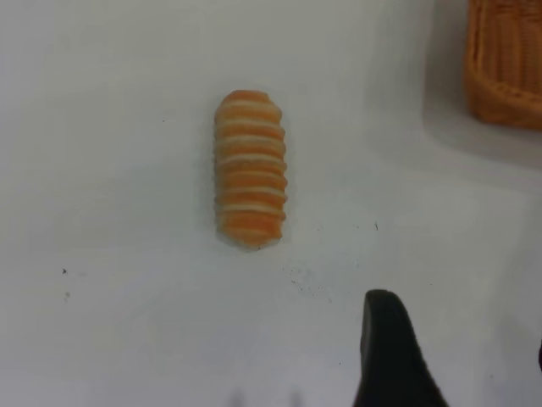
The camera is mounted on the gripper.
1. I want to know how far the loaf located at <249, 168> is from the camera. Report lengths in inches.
16.2 inches
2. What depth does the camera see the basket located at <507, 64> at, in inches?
19.9 inches
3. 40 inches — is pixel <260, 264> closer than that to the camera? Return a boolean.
true
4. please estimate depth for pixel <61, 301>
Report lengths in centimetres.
41.1 centimetres
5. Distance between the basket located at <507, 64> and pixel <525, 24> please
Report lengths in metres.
0.061 metres
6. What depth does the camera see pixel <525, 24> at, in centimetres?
53.0 centimetres
